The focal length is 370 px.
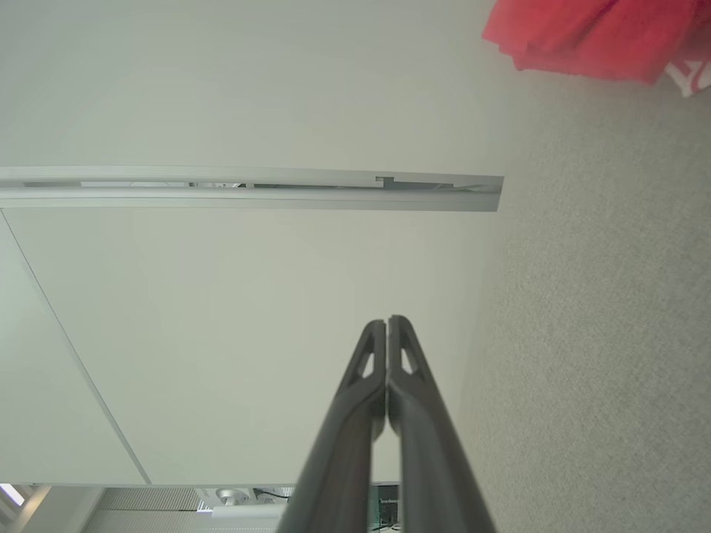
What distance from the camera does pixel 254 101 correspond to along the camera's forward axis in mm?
670

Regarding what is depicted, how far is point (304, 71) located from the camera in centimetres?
64.2

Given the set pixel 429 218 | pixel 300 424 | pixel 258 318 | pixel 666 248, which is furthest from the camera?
pixel 300 424

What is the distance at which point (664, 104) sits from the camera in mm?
167

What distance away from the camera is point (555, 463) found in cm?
24.2

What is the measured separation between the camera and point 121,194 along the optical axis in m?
0.745

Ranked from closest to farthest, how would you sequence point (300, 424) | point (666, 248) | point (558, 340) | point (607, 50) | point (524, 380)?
point (607, 50) → point (666, 248) → point (558, 340) → point (524, 380) → point (300, 424)

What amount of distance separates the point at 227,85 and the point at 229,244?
29.3 centimetres

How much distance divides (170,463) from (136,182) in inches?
33.82

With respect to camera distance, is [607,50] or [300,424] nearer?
[607,50]

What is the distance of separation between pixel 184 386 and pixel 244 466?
1.153ft

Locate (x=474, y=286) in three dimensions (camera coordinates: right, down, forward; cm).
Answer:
(26.6, 4.4, 79.8)

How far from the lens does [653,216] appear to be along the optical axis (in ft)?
0.551

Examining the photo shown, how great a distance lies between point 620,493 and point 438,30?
0.652 m

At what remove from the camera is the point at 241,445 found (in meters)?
1.062

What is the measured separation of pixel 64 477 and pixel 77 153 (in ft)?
3.399

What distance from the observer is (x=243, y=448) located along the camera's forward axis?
1.068 m

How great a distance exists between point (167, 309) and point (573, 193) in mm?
854

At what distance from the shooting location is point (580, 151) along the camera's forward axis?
24.1 cm

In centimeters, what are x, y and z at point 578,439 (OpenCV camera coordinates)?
(14.4, 11.2, 21.6)

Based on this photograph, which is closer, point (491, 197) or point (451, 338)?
point (491, 197)

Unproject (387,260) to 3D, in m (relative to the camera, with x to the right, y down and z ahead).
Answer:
(0.070, -0.013, 0.785)

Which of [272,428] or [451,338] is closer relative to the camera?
[451,338]
